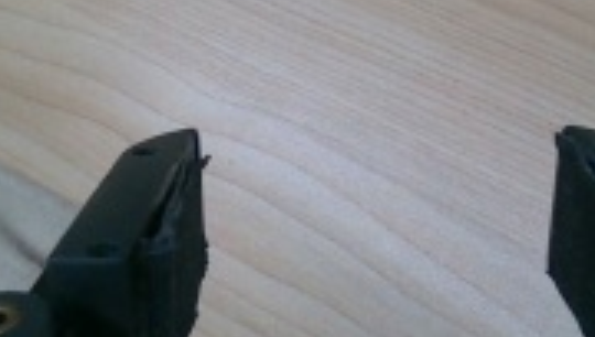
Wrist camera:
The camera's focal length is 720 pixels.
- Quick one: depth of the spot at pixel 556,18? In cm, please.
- 23.4 centimeters.
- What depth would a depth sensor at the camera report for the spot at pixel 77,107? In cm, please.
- 23.8 centimeters.
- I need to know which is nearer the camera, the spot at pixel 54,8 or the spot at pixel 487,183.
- The spot at pixel 487,183.
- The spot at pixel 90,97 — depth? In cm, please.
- 23.9 centimeters.
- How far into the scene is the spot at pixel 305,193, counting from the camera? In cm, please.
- 21.2 centimeters.
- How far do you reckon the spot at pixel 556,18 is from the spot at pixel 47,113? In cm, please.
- 17.1 centimeters.
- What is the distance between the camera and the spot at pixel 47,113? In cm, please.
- 23.8 centimeters.
